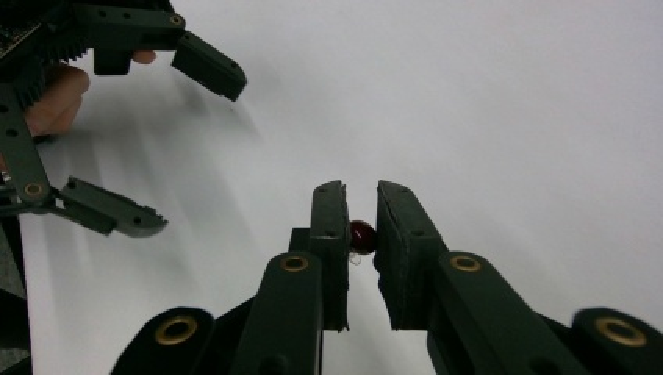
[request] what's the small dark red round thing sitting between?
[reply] It's between the two black jaws of the near gripper.
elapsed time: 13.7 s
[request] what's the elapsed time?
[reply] 13.7 s
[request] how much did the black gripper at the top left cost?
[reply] Can't tell the gripper's price from a photo.
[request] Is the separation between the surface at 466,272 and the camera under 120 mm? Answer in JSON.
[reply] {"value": true}
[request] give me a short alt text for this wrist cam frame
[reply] Two black grippers over a white surface
